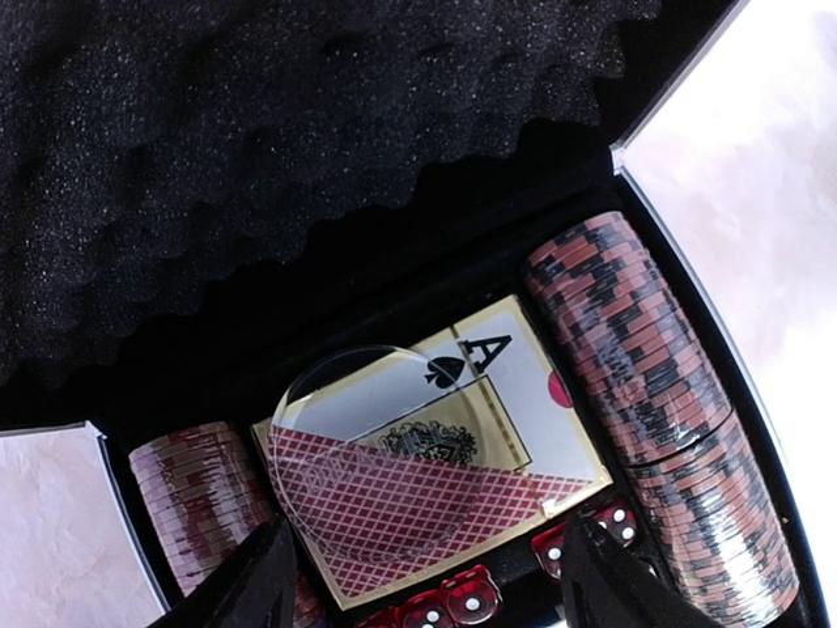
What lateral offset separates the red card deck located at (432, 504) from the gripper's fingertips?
right: 0.2 cm
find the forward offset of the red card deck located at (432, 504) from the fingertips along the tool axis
about 2.4 cm
